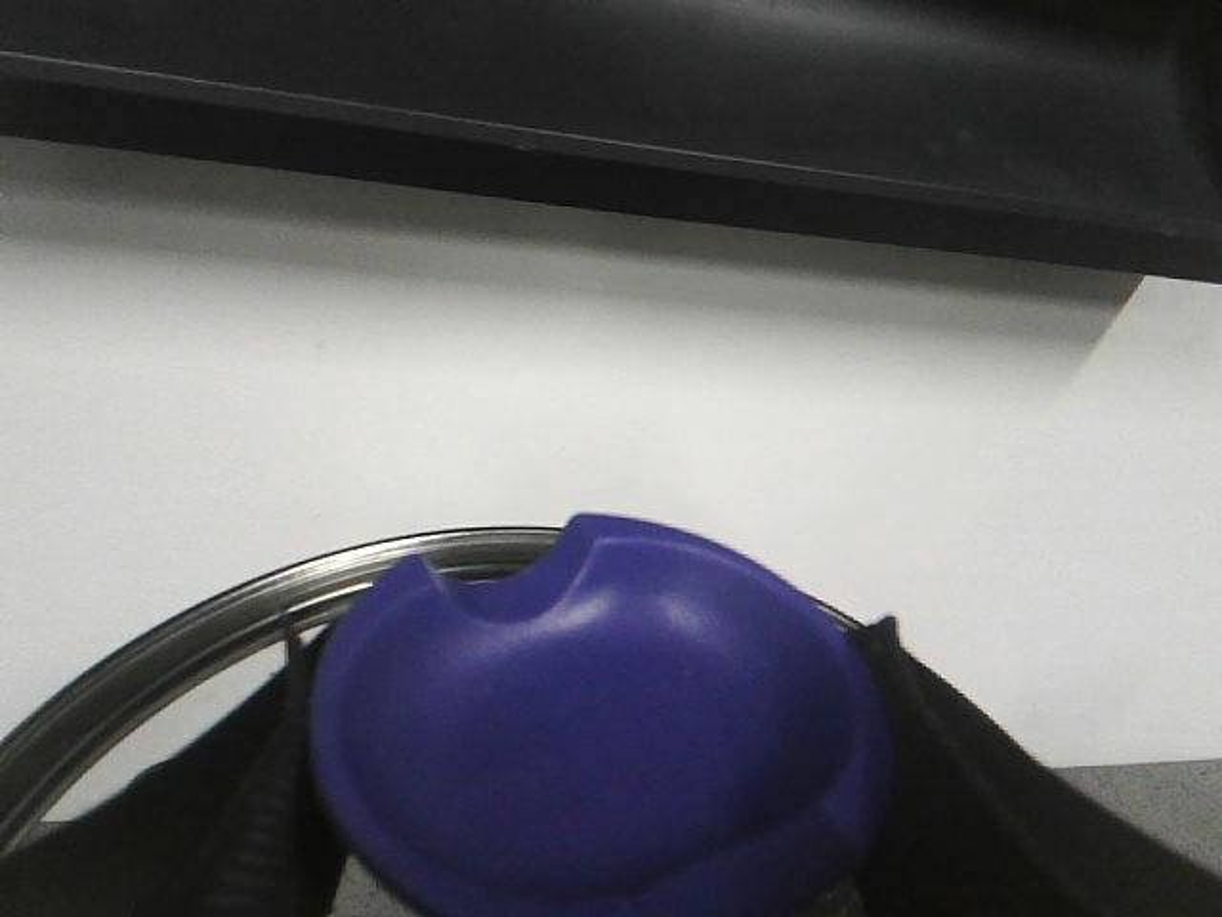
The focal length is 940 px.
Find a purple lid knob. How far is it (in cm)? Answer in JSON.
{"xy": [634, 726], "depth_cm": 10.0}
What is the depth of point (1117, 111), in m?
0.386
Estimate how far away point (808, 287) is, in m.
0.413
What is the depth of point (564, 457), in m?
0.409
